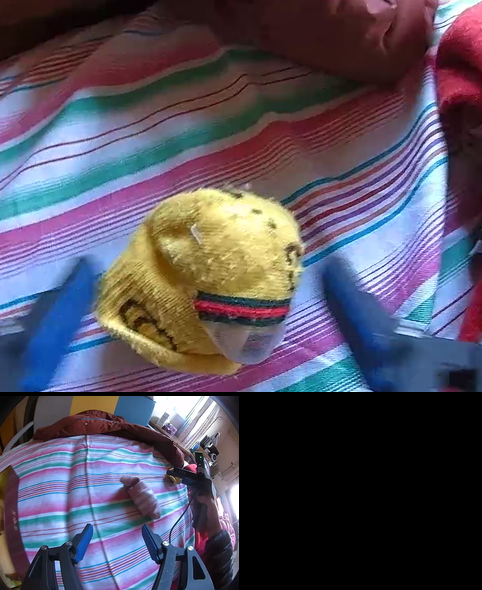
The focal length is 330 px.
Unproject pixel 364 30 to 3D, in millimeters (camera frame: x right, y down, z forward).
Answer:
(59, -74, 131)

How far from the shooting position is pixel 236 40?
197mm

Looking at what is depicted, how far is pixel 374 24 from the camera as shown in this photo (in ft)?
0.425

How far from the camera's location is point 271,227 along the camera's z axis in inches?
4.00

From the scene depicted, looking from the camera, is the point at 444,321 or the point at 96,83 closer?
the point at 444,321

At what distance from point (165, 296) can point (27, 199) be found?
0.357 ft

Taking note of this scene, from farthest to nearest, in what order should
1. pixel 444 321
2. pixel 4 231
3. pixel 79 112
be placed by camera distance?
pixel 79 112 → pixel 4 231 → pixel 444 321

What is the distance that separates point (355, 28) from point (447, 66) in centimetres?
7.9

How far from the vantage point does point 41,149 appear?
0.526ft

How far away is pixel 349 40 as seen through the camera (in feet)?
0.455

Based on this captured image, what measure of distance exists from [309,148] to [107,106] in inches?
4.67

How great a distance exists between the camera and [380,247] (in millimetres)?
142

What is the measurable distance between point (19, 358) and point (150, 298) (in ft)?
0.159

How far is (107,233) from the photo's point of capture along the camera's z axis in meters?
0.150

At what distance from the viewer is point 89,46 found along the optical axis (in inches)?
8.01

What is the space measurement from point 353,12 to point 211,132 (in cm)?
9.6

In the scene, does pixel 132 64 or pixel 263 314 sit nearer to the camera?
pixel 263 314

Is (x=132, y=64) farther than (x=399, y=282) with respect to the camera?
Yes

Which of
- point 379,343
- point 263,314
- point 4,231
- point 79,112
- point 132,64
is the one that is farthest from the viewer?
point 132,64

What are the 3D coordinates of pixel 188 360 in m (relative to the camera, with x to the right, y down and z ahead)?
(-0.017, 0.058, 0.103)

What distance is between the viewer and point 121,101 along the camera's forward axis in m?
0.183

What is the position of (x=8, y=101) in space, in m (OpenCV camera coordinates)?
(-0.163, -0.065, 0.183)

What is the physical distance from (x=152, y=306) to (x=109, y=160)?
0.313 ft
